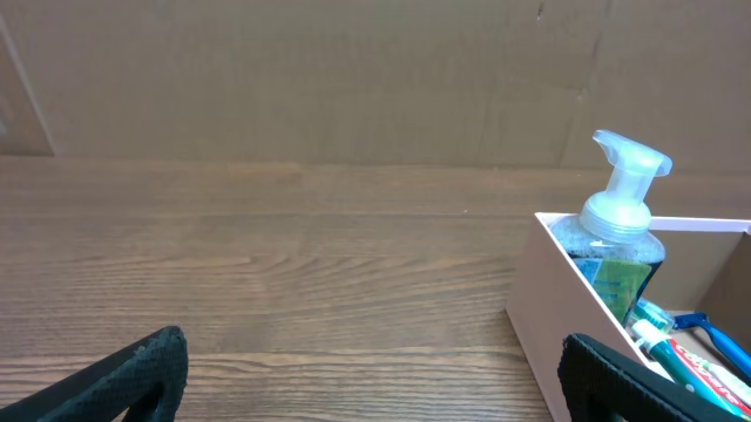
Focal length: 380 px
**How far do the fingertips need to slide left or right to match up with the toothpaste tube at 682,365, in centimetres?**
Right: 22.9 centimetres.

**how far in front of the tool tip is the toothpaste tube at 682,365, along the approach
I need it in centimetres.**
13.3 centimetres.

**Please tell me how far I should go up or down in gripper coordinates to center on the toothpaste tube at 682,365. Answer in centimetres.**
Down: 15.5 centimetres.

